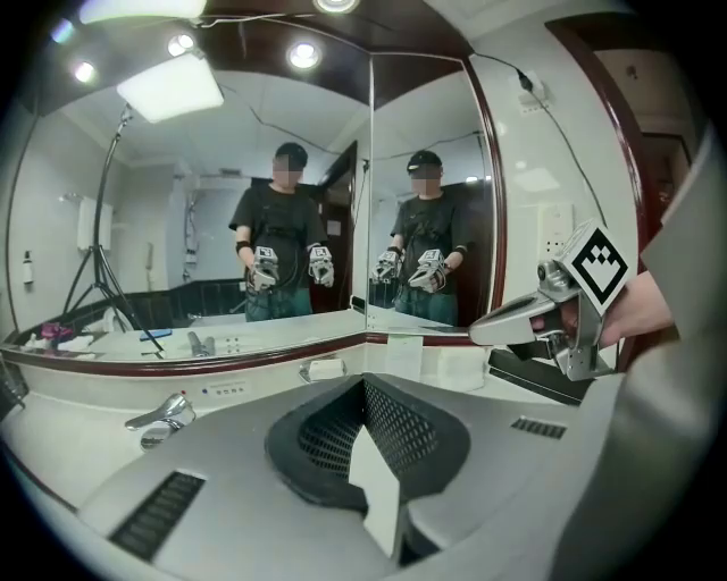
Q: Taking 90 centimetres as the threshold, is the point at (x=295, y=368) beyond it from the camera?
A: No.
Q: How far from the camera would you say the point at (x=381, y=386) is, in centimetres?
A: 9.5 centimetres.
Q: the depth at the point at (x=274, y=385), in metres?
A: 0.350 metres.
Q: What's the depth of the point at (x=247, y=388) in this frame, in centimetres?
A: 31.7 centimetres.
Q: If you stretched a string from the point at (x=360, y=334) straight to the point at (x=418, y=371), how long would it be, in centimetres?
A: 18.6 centimetres.
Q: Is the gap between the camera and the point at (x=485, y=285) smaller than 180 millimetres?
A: No.
